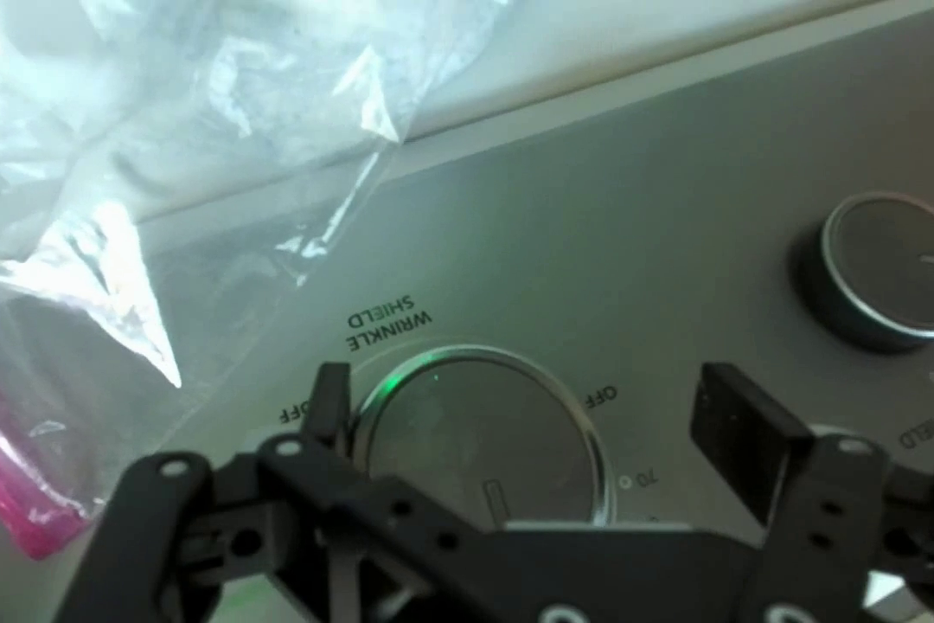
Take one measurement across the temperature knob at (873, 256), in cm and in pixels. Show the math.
Physical size ≈ 5.1 cm
Edge pixels: (873, 194), (873, 350)
Apparent size = 350 - 194 = 156 px
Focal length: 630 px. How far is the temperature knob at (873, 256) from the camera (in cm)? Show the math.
Distance from the camera = focal length * physical size / apparent size = 630 * 5.1 / 156 = 20.6 cm
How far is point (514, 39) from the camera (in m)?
0.234
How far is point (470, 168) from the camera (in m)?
0.222
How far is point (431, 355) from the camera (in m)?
0.167
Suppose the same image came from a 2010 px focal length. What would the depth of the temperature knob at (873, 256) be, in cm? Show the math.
Distance from the camera = focal length * physical size / apparent size = 2010 * 5.1 / 156 = 65.7 cm
